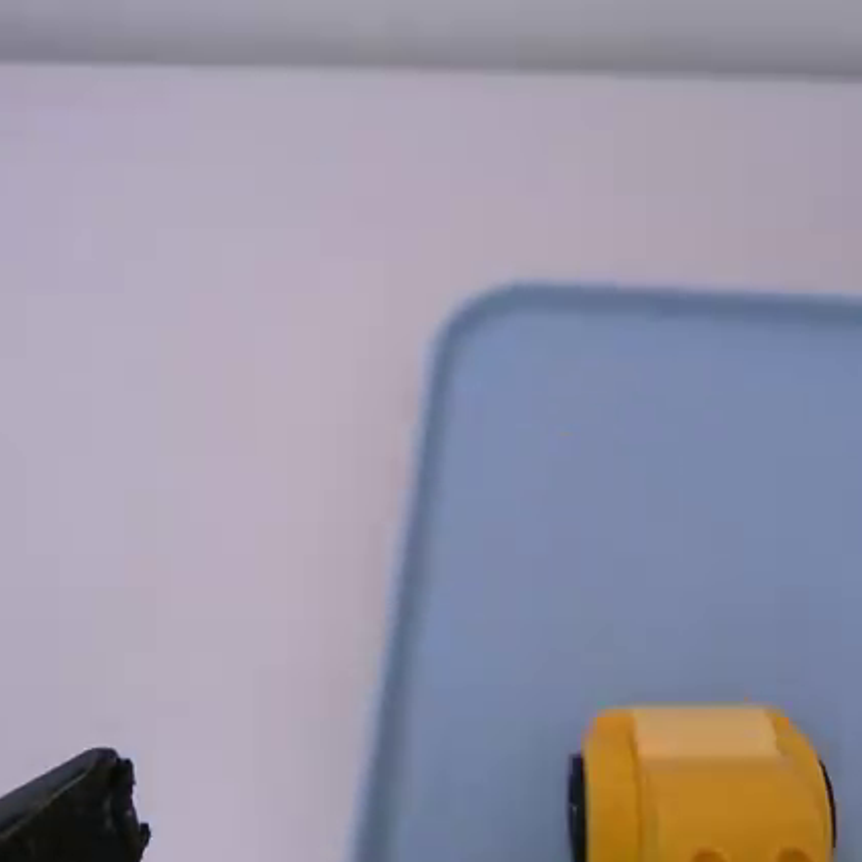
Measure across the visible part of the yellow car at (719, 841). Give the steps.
Actual size ≈ 5.5 cm
Endpoints: (583, 841), (832, 841)
Size in the image = 832 − 583 = 249 px
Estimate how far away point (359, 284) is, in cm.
30.3
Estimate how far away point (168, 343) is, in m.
0.292
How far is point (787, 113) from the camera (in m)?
0.344
